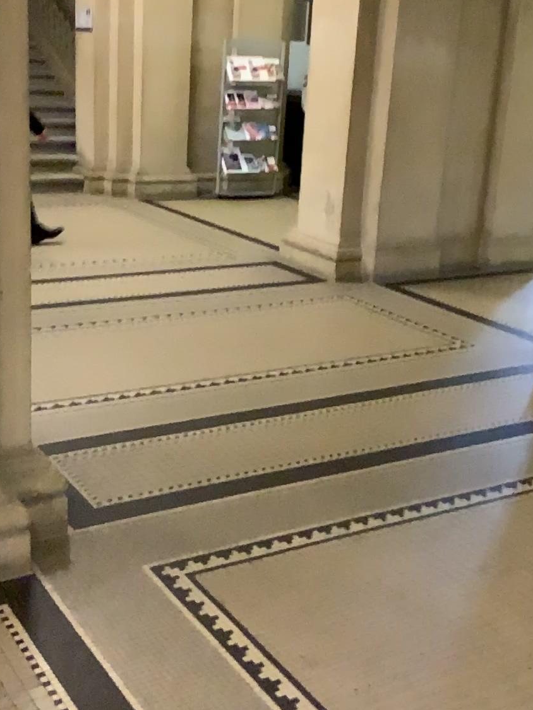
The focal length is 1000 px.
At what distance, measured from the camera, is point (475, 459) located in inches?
161

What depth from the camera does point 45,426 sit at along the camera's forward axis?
413 cm

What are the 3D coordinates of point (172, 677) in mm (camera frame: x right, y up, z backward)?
(-239, -821, -2593)

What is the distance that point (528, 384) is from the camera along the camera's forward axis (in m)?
4.97

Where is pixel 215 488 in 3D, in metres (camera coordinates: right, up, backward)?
(-0.19, -0.49, -3.70)

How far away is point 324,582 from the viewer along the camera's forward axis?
3113 millimetres

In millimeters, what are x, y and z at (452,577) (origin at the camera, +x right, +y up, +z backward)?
(578, -695, -3189)

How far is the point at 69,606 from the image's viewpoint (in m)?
2.87

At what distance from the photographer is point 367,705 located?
100 inches

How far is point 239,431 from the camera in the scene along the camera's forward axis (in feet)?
13.9

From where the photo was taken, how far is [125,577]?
3052mm

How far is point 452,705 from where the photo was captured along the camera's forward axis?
2564 mm
